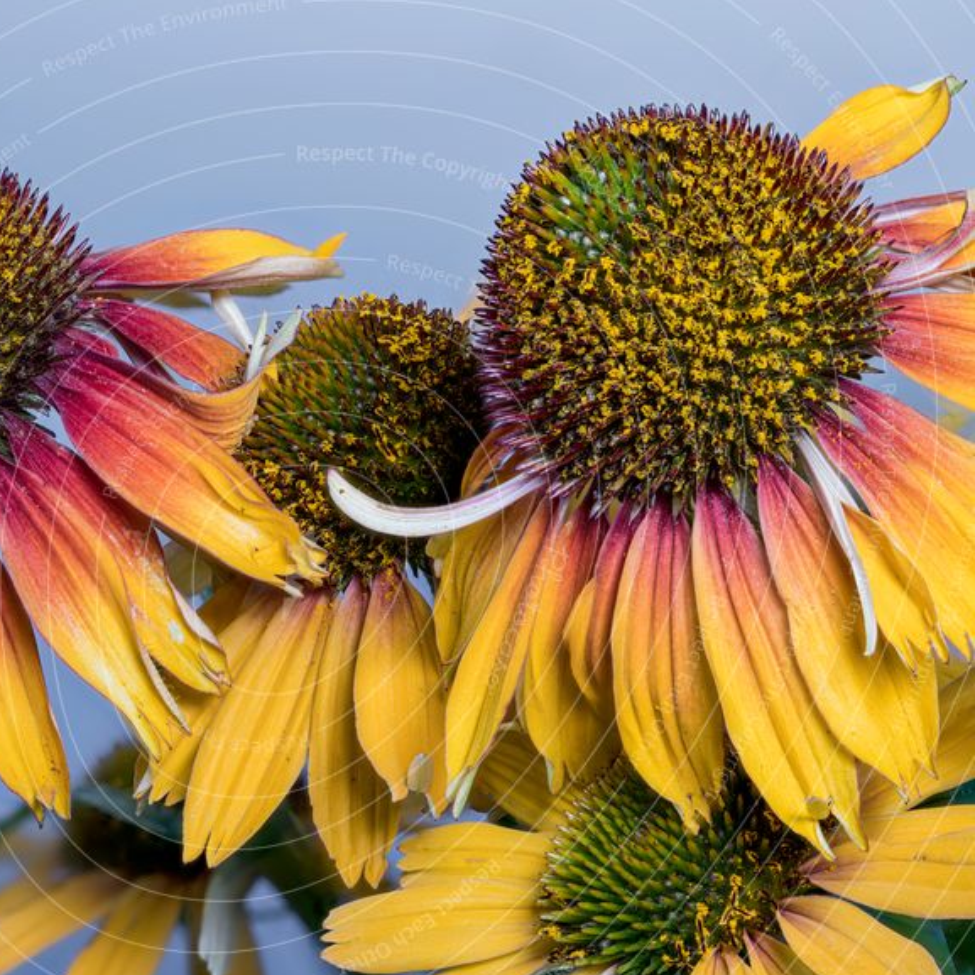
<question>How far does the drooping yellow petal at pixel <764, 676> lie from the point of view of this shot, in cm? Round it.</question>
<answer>About 21 centimeters.</answer>
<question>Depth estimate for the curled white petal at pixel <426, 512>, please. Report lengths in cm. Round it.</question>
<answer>About 22 centimeters.</answer>
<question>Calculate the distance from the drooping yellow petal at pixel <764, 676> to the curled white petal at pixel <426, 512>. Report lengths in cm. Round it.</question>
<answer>About 3 centimeters.</answer>
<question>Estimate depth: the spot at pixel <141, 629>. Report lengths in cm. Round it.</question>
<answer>About 22 centimeters.</answer>
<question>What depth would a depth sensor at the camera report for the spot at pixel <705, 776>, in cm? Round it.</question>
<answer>About 22 centimeters.</answer>
